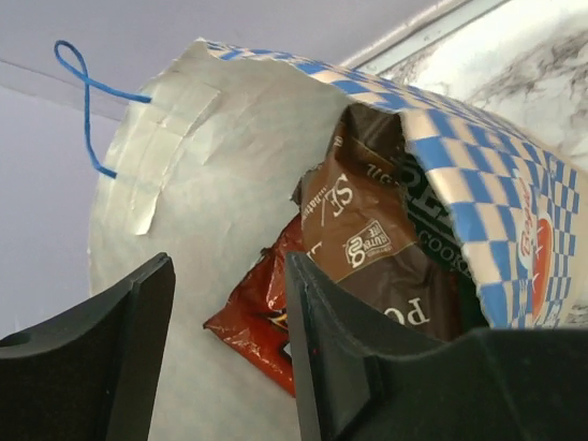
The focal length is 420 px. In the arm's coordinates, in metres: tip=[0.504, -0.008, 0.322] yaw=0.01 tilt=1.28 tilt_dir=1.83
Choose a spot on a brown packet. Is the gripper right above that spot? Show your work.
Brown packet: pixel (406, 291)
Going straight down, the gripper lands at: (371, 292)
Error right in the image ≈ 0.020 m
Error up in the image ≈ -0.001 m
Image right, in the arm's axes = (cos(yaw), sin(yaw)) = (cos(0.01), sin(0.01)) = (1.000, 0.010)
Image up, in the arm's axes = (-sin(yaw), cos(yaw)) = (-0.010, 1.000)
Move = error right × image right + error up × image up = 0.020 × (1.000, 0.010) + (-0.001) × (-0.010, 1.000) = (0.020, -0.001) m
Target = tip + move = (0.504, -0.008) + (0.020, -0.001) = (0.524, -0.009) m
Length of the move = √(0.020² + (-0.001)²) = 0.02002 m
Lined up (within 0.02 m)? 0.02002 ≥ 0.02, so no
